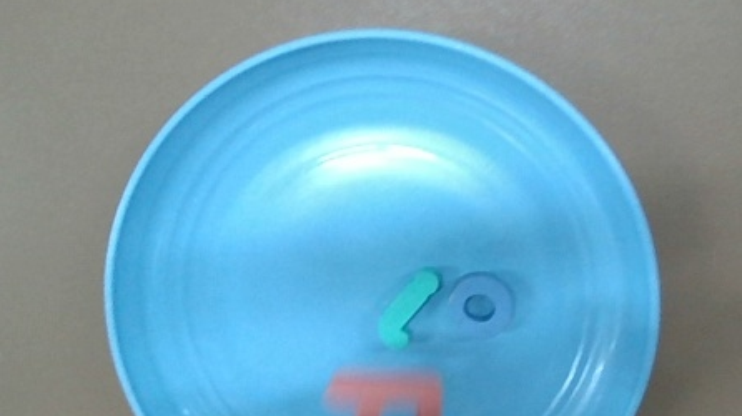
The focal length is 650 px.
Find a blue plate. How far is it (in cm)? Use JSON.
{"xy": [223, 250], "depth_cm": 24.5}
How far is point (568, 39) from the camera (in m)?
0.23
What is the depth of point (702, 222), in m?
0.24
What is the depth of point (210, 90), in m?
0.22
